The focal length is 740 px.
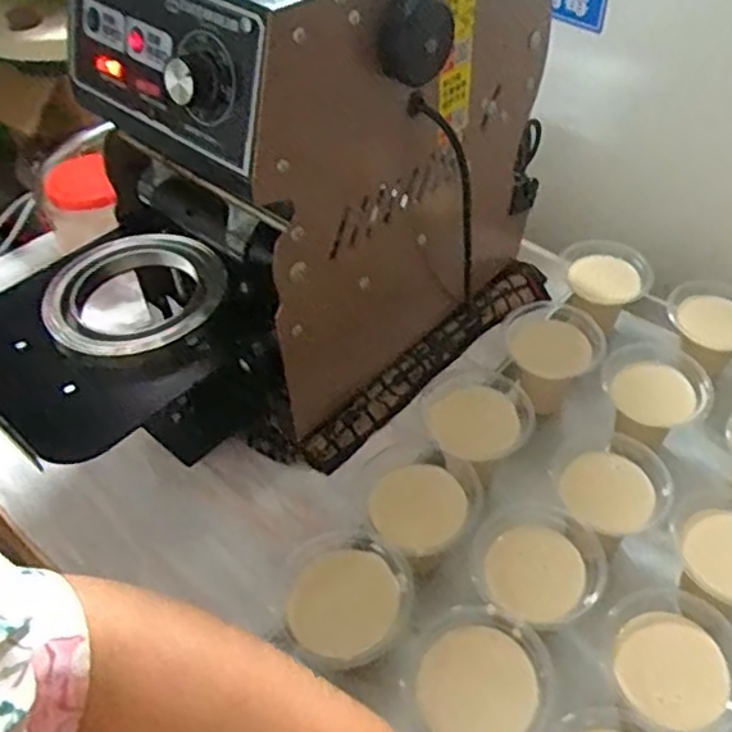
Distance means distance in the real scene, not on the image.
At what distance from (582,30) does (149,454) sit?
0.634 metres

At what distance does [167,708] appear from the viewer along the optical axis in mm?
305

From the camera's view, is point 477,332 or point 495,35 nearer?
point 495,35

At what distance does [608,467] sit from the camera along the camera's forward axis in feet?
1.897

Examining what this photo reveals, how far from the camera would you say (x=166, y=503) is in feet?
2.188

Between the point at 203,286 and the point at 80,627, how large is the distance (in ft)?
0.979

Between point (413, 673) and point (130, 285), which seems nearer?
point (413, 673)

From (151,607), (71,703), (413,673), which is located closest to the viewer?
(71,703)

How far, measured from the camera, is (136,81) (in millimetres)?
482

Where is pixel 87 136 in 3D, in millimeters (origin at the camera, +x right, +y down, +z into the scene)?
(-305, -256, 830)

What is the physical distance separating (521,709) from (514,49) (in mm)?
511

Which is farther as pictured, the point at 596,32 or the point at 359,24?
the point at 596,32

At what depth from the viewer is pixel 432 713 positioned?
1.573 ft

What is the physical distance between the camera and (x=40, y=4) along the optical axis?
2.632 ft

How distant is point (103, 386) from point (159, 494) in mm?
174

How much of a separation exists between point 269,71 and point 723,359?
518mm

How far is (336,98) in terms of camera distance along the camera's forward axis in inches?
19.24

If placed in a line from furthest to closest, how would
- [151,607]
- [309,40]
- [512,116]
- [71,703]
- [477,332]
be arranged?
[477,332] → [512,116] → [309,40] → [151,607] → [71,703]

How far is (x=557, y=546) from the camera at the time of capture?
21.12 inches

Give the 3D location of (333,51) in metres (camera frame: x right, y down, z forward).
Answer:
(-0.020, -0.201, 0.460)

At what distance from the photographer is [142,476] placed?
2.243ft

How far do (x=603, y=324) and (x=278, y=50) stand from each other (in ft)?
1.576

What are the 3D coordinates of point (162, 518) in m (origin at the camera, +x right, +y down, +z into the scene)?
(-0.170, 0.127, 0.658)
